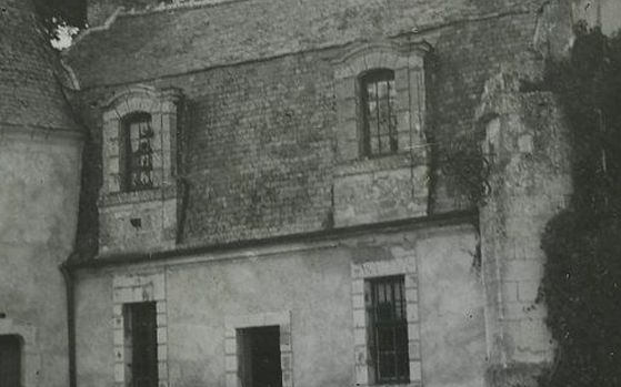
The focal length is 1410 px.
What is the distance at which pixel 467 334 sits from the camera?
2047 centimetres

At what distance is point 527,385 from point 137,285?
7.43 meters

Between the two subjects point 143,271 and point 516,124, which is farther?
point 143,271

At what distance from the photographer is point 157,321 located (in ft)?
77.7

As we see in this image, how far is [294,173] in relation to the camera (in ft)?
74.4

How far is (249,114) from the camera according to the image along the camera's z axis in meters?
23.7

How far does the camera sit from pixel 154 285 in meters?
23.7

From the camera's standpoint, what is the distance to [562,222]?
19875 millimetres

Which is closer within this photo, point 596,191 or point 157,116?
point 596,191

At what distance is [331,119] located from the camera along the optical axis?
22725 mm

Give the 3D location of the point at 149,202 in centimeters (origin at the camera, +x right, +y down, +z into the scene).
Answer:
(-272, 15, 2401)

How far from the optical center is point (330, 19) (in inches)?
958

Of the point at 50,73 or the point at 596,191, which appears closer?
the point at 596,191

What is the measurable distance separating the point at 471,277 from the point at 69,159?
26.6ft

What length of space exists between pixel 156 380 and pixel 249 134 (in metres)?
4.39

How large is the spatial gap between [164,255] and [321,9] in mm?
5179

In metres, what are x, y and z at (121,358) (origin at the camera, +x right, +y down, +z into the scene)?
(-3.15, 2.76, 23.85)

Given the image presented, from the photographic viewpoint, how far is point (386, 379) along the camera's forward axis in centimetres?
2141

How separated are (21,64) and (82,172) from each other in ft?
7.12

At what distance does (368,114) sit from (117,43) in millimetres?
6870

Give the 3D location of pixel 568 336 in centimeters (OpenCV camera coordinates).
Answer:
(356, 198, 1950)
